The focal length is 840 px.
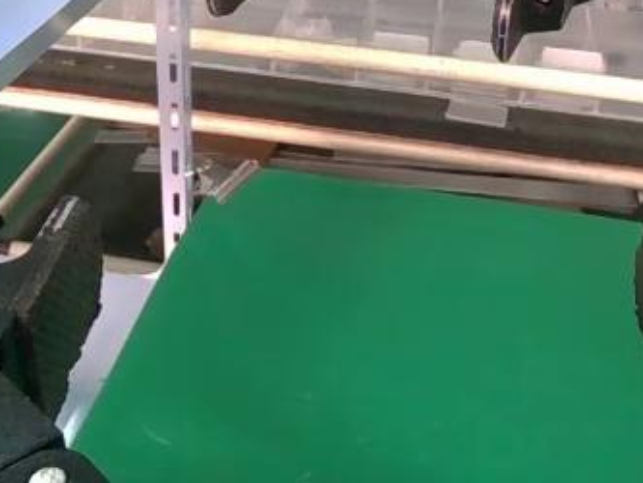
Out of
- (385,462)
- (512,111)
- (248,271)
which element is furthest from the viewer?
(512,111)

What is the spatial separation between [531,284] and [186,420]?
314 millimetres

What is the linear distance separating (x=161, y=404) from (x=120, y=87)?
0.55m

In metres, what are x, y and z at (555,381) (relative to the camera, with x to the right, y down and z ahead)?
(0.175, 0.104, 0.634)

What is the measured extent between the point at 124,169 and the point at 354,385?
3.276ft

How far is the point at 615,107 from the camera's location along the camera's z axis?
97.9 cm

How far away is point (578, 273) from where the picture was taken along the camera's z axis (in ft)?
2.41

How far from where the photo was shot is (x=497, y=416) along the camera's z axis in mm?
604

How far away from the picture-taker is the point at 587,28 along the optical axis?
108.5 centimetres

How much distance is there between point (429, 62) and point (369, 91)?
0.344ft

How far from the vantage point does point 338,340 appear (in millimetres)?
653

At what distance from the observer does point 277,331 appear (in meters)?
0.66

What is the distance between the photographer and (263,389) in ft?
2.01

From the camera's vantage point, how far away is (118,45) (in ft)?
3.52

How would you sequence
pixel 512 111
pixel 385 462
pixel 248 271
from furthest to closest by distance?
pixel 512 111, pixel 248 271, pixel 385 462

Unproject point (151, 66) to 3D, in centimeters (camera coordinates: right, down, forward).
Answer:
(-21.5, -22.2, 105.3)

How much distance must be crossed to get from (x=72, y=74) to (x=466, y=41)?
50.2 cm

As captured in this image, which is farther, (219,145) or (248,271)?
(219,145)

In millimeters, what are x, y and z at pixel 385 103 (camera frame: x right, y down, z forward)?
(77, -168, 1012)

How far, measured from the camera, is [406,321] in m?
0.68

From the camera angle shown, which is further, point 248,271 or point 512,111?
point 512,111

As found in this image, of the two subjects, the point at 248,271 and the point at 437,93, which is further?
the point at 437,93

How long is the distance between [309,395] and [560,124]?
527mm
